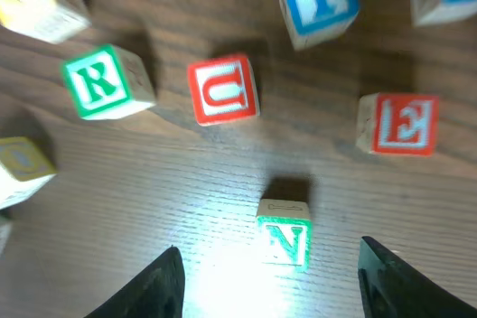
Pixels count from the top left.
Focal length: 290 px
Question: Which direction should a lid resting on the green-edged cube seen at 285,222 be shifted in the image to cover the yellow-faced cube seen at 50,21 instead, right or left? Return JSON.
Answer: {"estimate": "left"}

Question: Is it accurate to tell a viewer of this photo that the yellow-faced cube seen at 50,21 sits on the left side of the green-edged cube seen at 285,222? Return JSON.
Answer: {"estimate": "yes"}

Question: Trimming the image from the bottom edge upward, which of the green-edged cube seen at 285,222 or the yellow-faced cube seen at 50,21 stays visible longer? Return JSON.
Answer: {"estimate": "the yellow-faced cube"}

